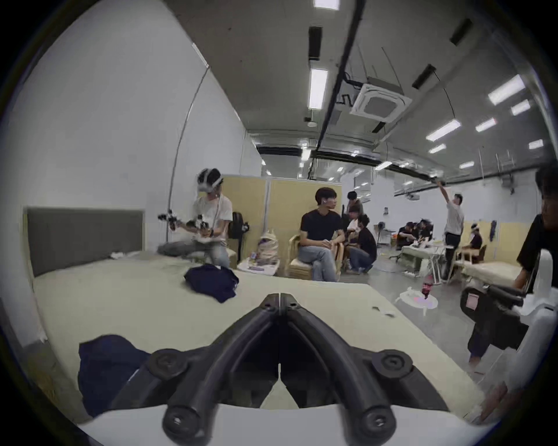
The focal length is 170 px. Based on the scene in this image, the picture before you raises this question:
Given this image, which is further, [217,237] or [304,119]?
[304,119]

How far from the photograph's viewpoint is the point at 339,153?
6.452 meters

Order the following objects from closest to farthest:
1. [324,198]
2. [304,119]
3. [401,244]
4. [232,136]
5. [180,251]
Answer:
1. [180,251]
2. [324,198]
3. [232,136]
4. [401,244]
5. [304,119]

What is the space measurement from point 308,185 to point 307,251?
0.927 meters

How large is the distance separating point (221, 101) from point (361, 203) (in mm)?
3535

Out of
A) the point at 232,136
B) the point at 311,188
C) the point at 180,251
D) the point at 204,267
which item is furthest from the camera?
the point at 232,136

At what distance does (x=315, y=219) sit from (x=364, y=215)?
5.685 feet

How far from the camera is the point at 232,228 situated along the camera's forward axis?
197.9cm

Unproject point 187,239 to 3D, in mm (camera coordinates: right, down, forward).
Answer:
(-899, 159, 1468)

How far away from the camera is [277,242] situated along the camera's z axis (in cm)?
215.3

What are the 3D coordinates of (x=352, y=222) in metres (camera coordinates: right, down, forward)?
(1.572, -0.022, 3.292)

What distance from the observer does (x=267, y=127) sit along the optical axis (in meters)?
7.130

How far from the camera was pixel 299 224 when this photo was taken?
2154mm

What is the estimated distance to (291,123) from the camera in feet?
21.724

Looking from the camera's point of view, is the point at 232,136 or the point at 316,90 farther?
the point at 232,136

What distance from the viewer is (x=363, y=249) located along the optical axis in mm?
2766

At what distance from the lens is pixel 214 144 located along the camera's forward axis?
2477mm

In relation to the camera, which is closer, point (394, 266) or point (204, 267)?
point (204, 267)

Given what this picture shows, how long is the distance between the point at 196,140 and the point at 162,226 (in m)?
1.285

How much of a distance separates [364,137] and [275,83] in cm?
506.7

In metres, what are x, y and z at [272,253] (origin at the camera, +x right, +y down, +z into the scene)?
(-0.080, 0.367, 1.990)

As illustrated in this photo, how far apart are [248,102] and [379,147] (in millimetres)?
6152

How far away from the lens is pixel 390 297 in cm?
176.8
